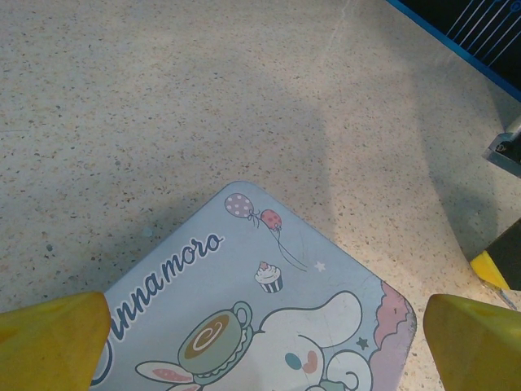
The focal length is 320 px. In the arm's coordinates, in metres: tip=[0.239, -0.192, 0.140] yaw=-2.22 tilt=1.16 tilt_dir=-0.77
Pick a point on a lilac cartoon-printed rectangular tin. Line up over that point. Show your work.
Lilac cartoon-printed rectangular tin: at (269, 327)
Spot straight below the gripper: (230, 352)
Offset right in the picture ≈ 0.017 m
Offset up in the picture ≈ 0.012 m
Picture right, in the arm's axes = (cos(yaw), sin(yaw)) = (cos(-2.22), sin(-2.22)) = (-0.605, -0.797)
Picture up, in the arm's axes = (-sin(yaw), cos(yaw)) = (0.797, -0.605)
Move = offset right * picture right + offset up * picture up = 0.017 * (-0.605, -0.797) + 0.012 * (0.797, -0.605) = (-0.001, -0.021) m
Goal = tip + move = (0.239, -0.192) + (-0.001, -0.021) = (0.238, -0.213) m
Length of the move = sqrt((-0.001)^2 + (-0.021)^2) = 0.021 m
Already lined up (within 0.02 m)? 0.021 >= 0.02, so no
